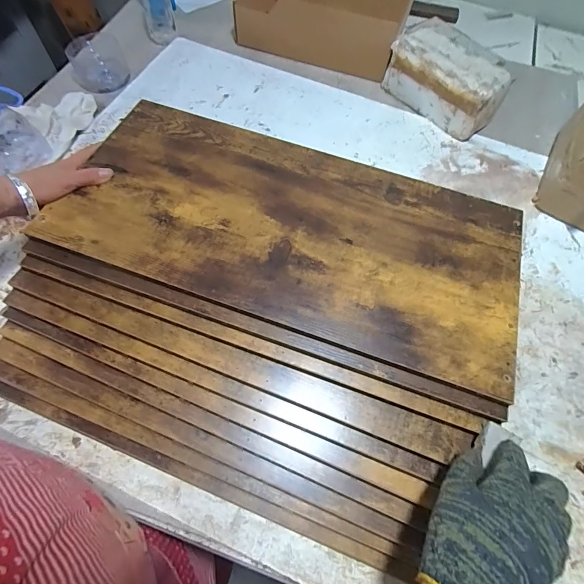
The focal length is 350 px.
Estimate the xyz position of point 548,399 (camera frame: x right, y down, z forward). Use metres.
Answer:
(0.362, 0.152, 0.494)

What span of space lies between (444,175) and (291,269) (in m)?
0.443

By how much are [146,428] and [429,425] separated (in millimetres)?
327

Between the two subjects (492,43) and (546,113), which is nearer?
(546,113)

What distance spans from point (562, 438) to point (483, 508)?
0.281 metres

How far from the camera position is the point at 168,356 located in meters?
0.411

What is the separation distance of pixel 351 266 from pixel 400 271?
0.060 m

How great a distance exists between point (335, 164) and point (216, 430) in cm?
38.8

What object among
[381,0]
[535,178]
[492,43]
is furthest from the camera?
[492,43]

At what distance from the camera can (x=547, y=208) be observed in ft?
2.106

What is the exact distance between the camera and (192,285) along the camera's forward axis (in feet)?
1.328

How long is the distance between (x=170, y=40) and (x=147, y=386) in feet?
2.764

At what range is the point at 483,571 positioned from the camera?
26.3 cm

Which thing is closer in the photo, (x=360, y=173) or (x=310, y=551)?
(x=310, y=551)

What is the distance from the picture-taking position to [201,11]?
3.102ft

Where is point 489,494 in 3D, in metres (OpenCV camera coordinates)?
(0.163, 0.167, 0.288)

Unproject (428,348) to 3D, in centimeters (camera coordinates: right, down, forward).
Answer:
(15.0, 6.2, 38.4)

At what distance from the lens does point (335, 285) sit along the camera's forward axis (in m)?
0.415

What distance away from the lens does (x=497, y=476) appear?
29.8cm

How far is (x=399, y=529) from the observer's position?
37.6 cm

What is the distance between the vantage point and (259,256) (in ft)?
1.400

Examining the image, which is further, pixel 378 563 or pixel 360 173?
pixel 360 173

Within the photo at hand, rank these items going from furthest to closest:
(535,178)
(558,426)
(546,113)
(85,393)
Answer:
(546,113) → (535,178) → (558,426) → (85,393)
